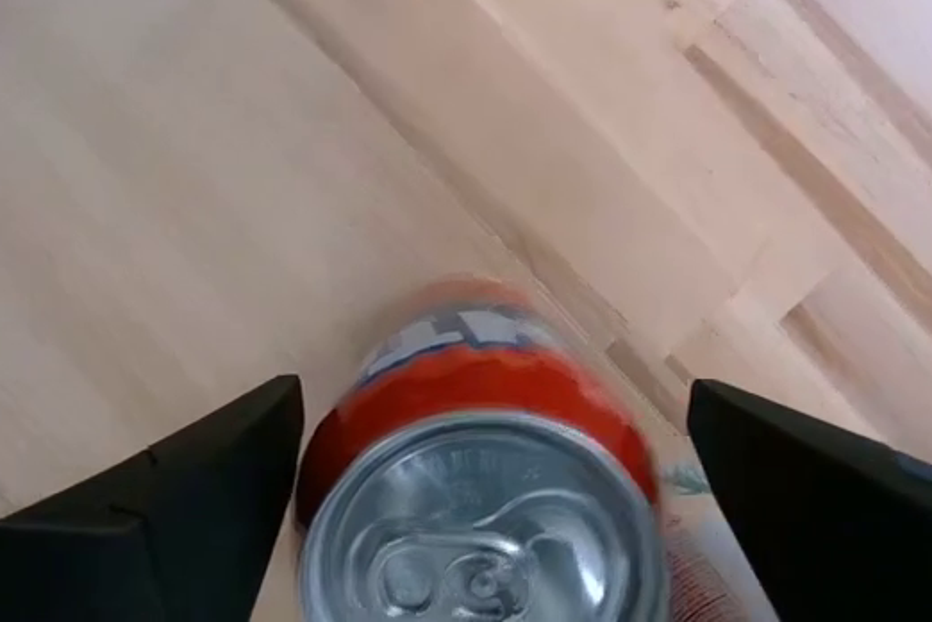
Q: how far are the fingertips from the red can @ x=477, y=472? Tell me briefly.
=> The separation between the fingertips and the red can @ x=477, y=472 measures 1.1 in.
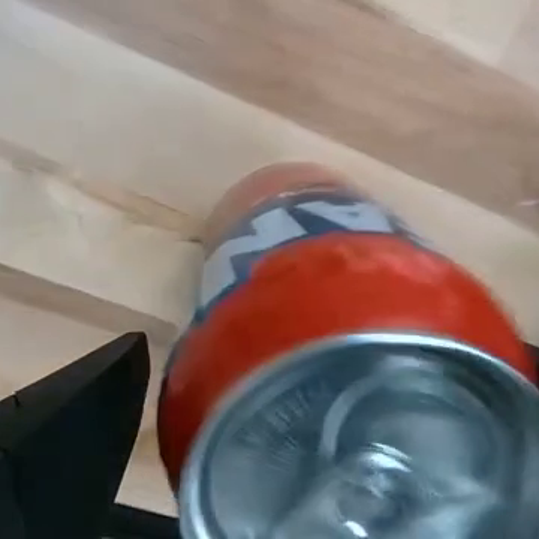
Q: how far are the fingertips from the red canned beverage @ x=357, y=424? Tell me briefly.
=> The separation between the fingertips and the red canned beverage @ x=357, y=424 measures 1.6 in.
